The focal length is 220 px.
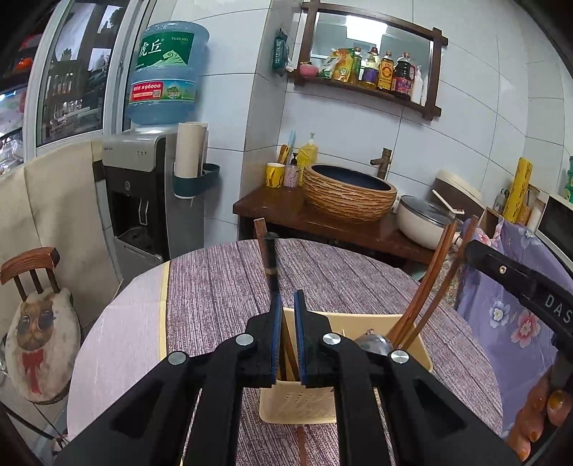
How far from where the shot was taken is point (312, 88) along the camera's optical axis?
35.01 inches

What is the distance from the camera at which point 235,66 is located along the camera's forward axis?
580mm

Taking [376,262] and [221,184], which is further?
[221,184]

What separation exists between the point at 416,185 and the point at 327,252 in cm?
77.1

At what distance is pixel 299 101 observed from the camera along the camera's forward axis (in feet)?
3.073

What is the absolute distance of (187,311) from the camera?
12.84 inches

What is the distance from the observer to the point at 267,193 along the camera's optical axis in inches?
35.85

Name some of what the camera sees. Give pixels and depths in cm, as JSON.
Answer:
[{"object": "holder", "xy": [297, 404], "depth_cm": 15.1}]

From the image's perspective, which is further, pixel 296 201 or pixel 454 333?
pixel 296 201

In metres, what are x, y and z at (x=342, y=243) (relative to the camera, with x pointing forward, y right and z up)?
(0.732, 0.187, -0.011)

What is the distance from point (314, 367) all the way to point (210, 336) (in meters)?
0.285

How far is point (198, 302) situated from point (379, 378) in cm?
34.8

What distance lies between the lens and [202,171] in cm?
66.0

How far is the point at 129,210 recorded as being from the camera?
66.7 cm

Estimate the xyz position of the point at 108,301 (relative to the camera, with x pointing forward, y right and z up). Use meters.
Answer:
(0.727, -0.815, -0.278)

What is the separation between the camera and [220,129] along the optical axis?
706mm

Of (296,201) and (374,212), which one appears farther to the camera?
(296,201)

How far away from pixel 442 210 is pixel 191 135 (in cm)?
93.2
